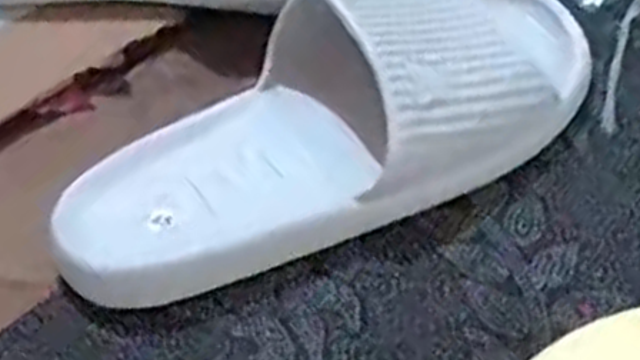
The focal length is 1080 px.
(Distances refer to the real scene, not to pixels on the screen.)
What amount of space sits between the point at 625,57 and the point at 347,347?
8.76 inches

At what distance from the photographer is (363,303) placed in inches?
17.74

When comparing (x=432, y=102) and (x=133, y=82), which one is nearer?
(x=432, y=102)

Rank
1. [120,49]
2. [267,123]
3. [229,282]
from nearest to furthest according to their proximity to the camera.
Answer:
[229,282] < [267,123] < [120,49]

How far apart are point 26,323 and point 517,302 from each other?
8.14 inches

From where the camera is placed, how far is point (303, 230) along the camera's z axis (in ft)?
1.52

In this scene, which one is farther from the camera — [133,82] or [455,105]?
[133,82]

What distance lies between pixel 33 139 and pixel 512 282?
0.24m

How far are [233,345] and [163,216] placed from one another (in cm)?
6.7

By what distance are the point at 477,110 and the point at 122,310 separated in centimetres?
17.6

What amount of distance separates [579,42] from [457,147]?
0.388 ft

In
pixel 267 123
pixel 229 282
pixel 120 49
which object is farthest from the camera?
pixel 120 49

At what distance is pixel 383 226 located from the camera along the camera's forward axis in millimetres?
472

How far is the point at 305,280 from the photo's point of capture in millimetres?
456

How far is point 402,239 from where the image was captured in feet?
1.55

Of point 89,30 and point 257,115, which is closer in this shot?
point 257,115

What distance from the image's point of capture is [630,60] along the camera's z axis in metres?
0.55

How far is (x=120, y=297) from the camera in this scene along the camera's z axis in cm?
45.1

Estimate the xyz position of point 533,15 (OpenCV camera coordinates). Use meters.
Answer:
(0.110, -0.085, 0.558)

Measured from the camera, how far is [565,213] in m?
0.48

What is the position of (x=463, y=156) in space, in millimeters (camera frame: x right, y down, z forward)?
(63, -10, 478)

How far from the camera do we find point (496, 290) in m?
0.46

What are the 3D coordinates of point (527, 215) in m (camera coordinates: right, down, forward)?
(0.093, 0.016, 0.484)
